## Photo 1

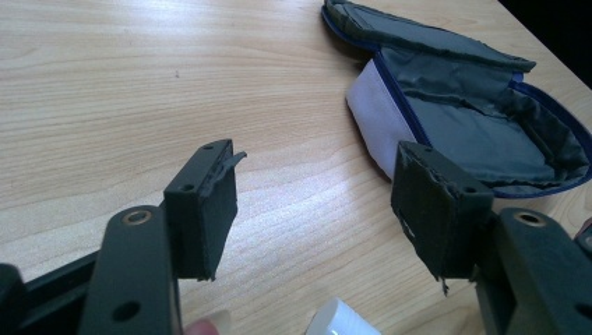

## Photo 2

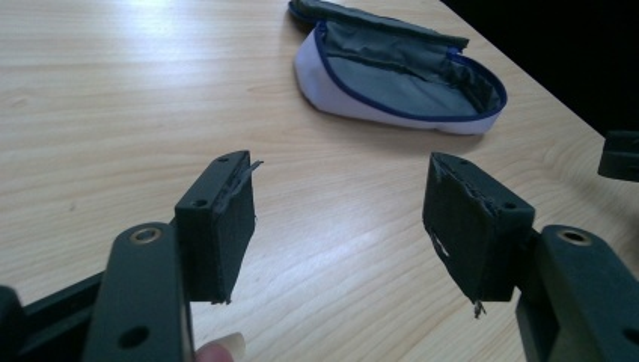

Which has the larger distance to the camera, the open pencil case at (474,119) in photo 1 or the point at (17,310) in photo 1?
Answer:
That's the open pencil case at (474,119) in photo 1.
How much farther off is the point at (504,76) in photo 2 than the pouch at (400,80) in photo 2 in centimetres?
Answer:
12.9 cm, approximately.
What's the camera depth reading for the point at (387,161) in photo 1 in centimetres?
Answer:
About 20.5 cm.
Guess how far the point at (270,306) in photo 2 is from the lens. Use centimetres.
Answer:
18.3 cm, roughly.
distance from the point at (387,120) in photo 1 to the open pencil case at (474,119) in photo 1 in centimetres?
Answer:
Around 13.7 cm, point to point.
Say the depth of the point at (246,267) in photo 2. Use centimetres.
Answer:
Somewhere near 19.2 cm.
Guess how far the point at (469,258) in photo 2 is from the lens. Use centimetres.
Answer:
That's 8.4 cm.
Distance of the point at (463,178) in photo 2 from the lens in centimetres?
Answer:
The camera is 8.9 cm from the point at (463,178) in photo 2.
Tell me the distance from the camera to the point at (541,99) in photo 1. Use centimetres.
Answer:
Roughly 29.9 cm from the viewpoint.
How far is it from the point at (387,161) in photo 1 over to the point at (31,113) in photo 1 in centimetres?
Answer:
Close to 20.6 cm.
